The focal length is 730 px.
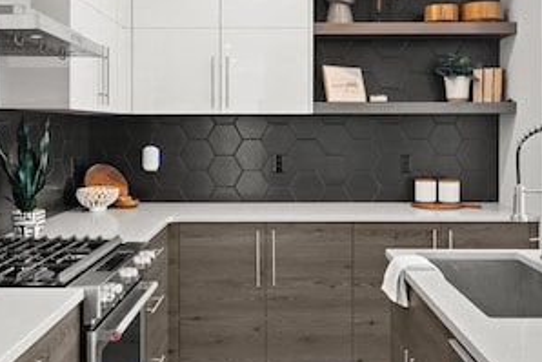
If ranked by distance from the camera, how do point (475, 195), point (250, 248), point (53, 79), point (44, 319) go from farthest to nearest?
point (475, 195) > point (250, 248) > point (53, 79) > point (44, 319)

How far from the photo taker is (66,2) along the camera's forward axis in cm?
295

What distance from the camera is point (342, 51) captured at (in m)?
4.44

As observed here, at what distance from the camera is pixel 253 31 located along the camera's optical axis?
407cm

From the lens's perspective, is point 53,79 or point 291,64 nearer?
point 53,79

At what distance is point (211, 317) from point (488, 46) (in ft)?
7.61

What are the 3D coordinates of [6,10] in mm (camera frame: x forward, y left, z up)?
(2102, 771, 499)

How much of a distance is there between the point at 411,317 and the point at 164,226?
170cm

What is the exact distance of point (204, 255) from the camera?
12.6 feet

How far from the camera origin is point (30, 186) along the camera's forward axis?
2.95 metres

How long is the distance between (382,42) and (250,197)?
1.25m

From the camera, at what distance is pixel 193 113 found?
4146 millimetres

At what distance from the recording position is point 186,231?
12.5ft

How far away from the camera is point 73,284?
2.11 meters

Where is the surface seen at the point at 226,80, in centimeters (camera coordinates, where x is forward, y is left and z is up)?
(410, 25, 57)

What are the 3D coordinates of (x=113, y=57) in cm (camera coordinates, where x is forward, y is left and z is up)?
(373, 81, 64)

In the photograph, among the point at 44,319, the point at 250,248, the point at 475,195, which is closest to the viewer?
the point at 44,319

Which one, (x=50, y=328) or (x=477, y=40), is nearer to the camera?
(x=50, y=328)

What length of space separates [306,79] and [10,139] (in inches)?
65.5

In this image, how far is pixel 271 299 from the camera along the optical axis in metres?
3.86

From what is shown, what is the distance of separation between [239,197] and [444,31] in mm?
1564

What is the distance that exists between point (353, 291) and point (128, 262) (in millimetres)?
1593

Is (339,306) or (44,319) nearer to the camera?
(44,319)
